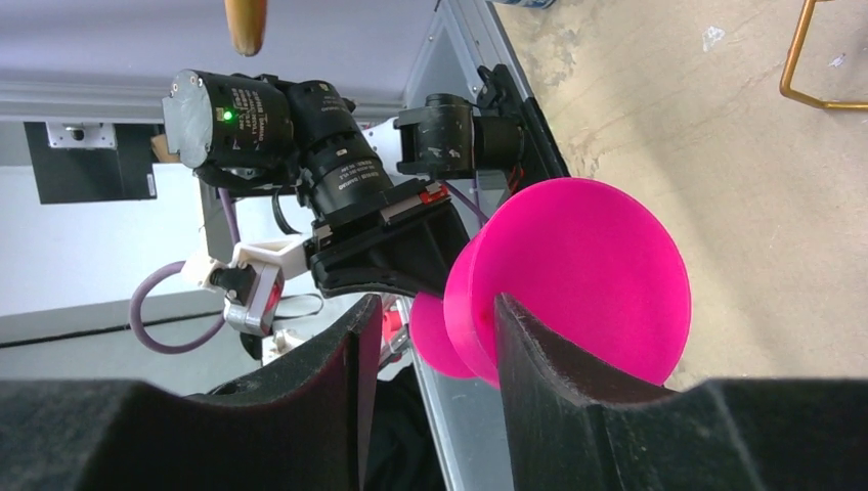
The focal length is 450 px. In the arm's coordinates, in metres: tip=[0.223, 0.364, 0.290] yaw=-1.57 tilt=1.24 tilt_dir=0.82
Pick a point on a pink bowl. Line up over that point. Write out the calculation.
Pink bowl: at (570, 250)
Spot straight below the gripper: (851, 239)
Error right in the image ~ 0.007 m, after correcting for the viewing angle (in raw pixels, the point is left of the landing spot)
Error up in the image ~ 0.013 m, after correcting for the viewing angle (in raw pixels, the point is below the landing spot)
Image right, in the arm's axes = (cos(yaw), sin(yaw)) = (cos(-1.57), sin(-1.57)) = (0.001, -1.000)
Image up, in the arm's axes = (-sin(yaw), cos(yaw)) = (1.000, 0.001)
Move = error right * image right + error up * image up = 0.007 * (0.001, -1.000) + 0.013 * (1.000, 0.001) = (0.013, -0.007) m
Goal = tip + move = (0.223, 0.364) + (0.013, -0.007) = (0.236, 0.357) m
Distance to move = sqrt(0.013**2 + (-0.007)**2) = 0.015 m
Lined up before the move (within 0.02 m)? 0.015 < 0.02, so yes
